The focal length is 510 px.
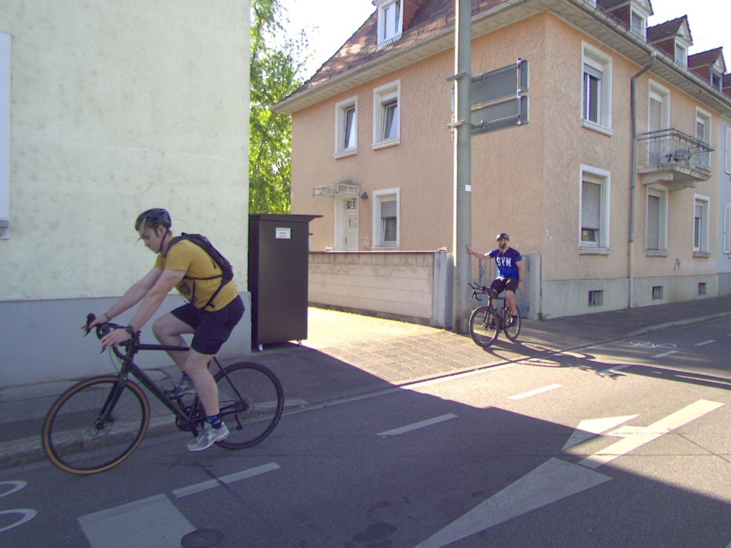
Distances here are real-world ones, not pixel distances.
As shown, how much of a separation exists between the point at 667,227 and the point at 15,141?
58.6ft

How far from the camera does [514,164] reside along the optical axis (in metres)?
12.6

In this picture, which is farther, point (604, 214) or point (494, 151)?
point (604, 214)

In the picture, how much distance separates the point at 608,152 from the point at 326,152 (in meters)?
9.70

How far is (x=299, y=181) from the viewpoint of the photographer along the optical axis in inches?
807

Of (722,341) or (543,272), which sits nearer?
(722,341)

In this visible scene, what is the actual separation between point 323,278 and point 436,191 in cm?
423

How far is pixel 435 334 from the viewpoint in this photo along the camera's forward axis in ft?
29.8

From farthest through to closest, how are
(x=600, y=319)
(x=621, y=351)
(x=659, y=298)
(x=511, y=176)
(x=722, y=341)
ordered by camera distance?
(x=659, y=298) → (x=511, y=176) → (x=600, y=319) → (x=722, y=341) → (x=621, y=351)

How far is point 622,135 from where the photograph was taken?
47.0 ft

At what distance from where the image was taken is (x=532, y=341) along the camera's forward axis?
9117mm

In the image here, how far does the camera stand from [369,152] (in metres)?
17.0

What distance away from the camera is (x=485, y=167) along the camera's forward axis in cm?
1327

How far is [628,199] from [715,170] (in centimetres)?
777

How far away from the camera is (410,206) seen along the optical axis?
1553cm

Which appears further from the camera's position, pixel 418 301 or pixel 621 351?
pixel 418 301

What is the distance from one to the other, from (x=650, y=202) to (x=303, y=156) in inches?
493

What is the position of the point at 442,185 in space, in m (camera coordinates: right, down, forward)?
(2.23, -2.45, 14.49)

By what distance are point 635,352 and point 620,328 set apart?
273 cm

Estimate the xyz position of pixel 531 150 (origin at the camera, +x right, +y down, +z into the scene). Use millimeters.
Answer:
(4052, -2911, 12219)

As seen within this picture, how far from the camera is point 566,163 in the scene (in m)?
12.5

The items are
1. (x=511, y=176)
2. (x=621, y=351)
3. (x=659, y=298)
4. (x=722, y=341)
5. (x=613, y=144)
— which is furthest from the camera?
(x=659, y=298)

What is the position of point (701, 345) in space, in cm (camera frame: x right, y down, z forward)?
(605, 124, 906)
